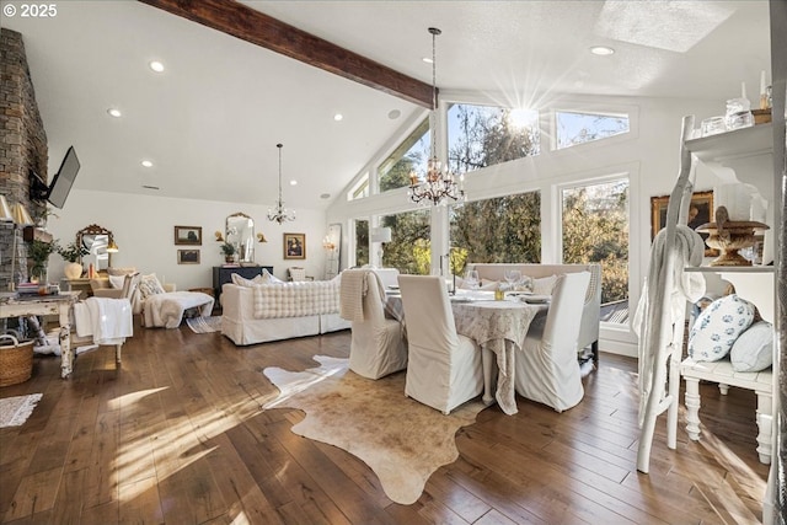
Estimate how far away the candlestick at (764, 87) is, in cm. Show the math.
Edge pixels: (764, 69), (764, 109)
Actual size: about 16.6 cm
Size in the image = 109 - 69 = 40 px
Focal length: about 370 px
Depth = focal length * actual size / size in the image = 370 * 16.6 / 40 = 153.6 cm
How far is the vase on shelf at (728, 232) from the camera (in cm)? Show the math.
Edge pixels: (696, 230), (769, 227)
Actual size: about 30.9 cm
Size in the image = sqrt((769 - 696)^2 + (230 - 227)^2) = 73 px
Depth = focal length * actual size / size in the image = 370 * 30.9 / 73 = 156.6 cm
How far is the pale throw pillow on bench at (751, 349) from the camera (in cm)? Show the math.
Edge pixels: (756, 322), (756, 372)
Actual size: about 27.9 cm
Size in the image = 372 - 322 = 50 px
Depth = focal length * actual size / size in the image = 370 * 27.9 / 50 = 206.5 cm
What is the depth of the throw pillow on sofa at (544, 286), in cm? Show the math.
Edge pixels: (531, 282), (556, 282)
Actual size: about 27.0 cm
Size in the image = 556 - 531 = 25 px
Depth = focal length * actual size / size in the image = 370 * 27.0 / 25 = 399.6 cm
